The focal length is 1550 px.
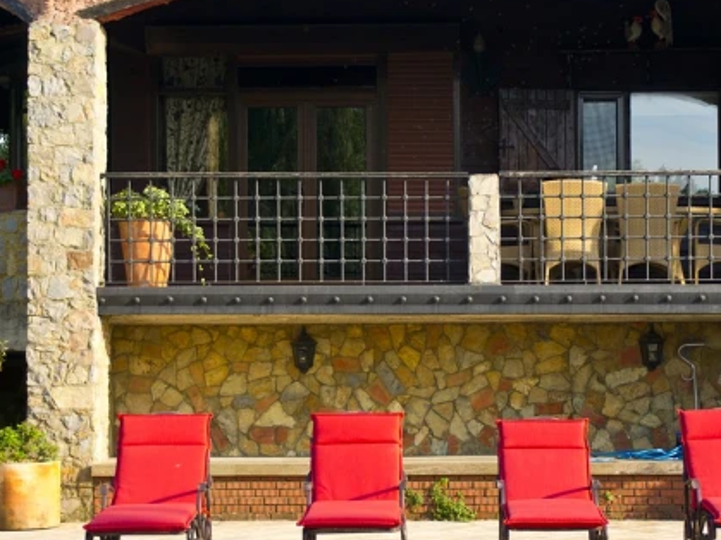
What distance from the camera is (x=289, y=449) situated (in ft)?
49.0

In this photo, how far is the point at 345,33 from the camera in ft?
53.1

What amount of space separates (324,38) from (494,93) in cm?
189

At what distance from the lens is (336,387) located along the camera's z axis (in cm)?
1487

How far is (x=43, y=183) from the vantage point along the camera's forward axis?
13983 mm

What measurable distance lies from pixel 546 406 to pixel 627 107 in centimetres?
368

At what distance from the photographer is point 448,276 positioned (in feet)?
50.5

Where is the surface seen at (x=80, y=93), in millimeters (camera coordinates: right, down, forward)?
(-2482, -1565, 13971)

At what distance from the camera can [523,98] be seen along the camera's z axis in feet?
53.4

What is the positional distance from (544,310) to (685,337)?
77.3 inches

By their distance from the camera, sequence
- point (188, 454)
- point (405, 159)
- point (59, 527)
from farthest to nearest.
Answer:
point (405, 159) > point (59, 527) > point (188, 454)

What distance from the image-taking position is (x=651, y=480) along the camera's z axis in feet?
43.9

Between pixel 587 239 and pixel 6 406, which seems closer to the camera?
pixel 587 239

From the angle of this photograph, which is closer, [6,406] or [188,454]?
[188,454]

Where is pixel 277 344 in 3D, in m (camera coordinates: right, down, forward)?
(-0.79, 0.71, 14.90)

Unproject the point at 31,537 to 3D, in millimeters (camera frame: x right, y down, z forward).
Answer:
(-2675, 2183, 12868)

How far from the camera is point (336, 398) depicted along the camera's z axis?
14864 millimetres

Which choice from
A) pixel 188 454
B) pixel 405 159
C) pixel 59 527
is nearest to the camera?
pixel 188 454

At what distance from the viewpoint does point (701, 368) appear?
14780mm

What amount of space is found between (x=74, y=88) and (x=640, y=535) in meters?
6.28

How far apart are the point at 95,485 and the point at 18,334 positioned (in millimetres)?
1864

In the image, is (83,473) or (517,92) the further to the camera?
(517,92)

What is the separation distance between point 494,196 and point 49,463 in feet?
14.8
